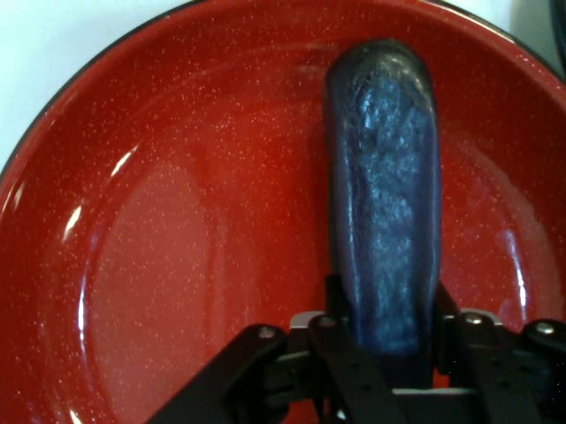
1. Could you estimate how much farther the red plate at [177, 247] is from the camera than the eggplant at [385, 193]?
approximately 6.4 centimetres
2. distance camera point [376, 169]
approximately 15.8 centimetres
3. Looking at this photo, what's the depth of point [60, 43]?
approximately 24.9 centimetres
